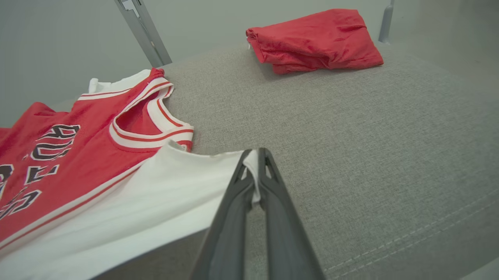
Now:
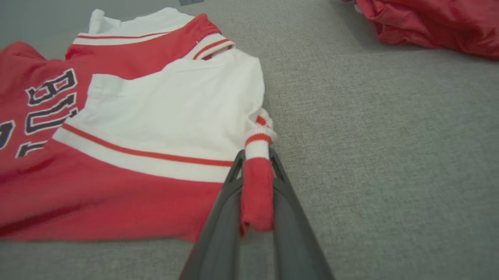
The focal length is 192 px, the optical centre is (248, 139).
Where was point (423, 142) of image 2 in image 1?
[294, 128]
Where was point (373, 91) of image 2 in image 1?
[268, 105]
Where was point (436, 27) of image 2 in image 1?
[305, 58]
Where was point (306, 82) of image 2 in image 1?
[228, 107]
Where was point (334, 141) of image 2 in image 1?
[242, 138]
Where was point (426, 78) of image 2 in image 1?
[302, 90]
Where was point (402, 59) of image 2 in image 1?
[289, 82]
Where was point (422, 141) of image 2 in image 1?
[294, 127]
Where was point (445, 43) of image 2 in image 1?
[316, 66]
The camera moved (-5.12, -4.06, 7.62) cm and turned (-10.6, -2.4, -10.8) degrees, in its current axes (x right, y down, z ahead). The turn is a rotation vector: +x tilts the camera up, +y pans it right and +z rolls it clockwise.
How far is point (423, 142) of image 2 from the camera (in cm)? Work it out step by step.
Match in image 1: (294, 128)
Lens distortion: small
Without the rotation = (294, 128) rotated by (10.6, 2.4, 10.8) degrees = (309, 101)
Shift in x = 309 - 423 = -114 px
Pixels from centre = 309 - 248 = 61 px
Depth = (focal length · move right - pixels from centre · move ahead) / shift = (192 · (-5.12) - 61 · 7.62) / (-114) = (-983.04 - 464.82) / (-114) = -1447.86 / (-114) = 12.7 cm
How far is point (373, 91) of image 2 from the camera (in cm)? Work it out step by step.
Match in image 1: (268, 105)
Lens distortion: small
Without the rotation = (268, 105) rotated by (10.6, 2.4, 10.8) degrees = (287, 72)
Shift in x = 287 - 373 = -86 px
Pixels from centre = 287 - 248 = 39 px
Depth = (focal length · move right - pixels from centre · move ahead) / shift = (192 · (-5.12) - 39 · 7.62) / (-86) = (-983.04 - 297.18) / (-86) = -1280.22 / (-86) = 14.9 cm
